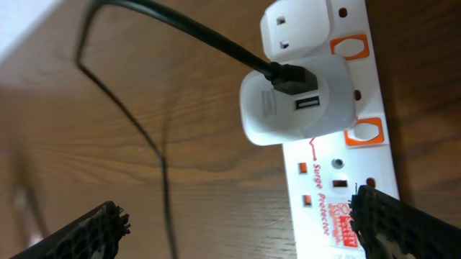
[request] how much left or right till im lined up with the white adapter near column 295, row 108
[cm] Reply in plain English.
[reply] The off-center distance of the white adapter near column 295, row 108 from the gripper centerline is 3.8 cm right.
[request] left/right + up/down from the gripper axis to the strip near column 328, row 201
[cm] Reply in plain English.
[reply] In the end effector's frame, pointing the fingers straight at the strip near column 328, row 201 calls for a shift of 6.4 cm right and 3.5 cm down.
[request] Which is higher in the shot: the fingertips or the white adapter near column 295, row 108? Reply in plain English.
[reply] In the shot, the white adapter near column 295, row 108 appears higher than the fingertips.
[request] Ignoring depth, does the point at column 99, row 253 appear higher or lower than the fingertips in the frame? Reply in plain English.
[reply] The point at column 99, row 253 is lower in the frame.
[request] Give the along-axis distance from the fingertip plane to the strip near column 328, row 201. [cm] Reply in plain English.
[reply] The forward distance from the fingertips along the approach axis to the strip near column 328, row 201 is 4.6 cm.
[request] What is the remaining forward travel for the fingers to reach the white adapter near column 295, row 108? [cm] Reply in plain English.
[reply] Only counting the approach direction, the white adapter near column 295, row 108 is forward of the fingertip plane by 5.3 cm.
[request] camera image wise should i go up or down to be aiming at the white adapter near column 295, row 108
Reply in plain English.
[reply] From the wrist cam's viewpoint, getting the tool on the white adapter near column 295, row 108 means going up.
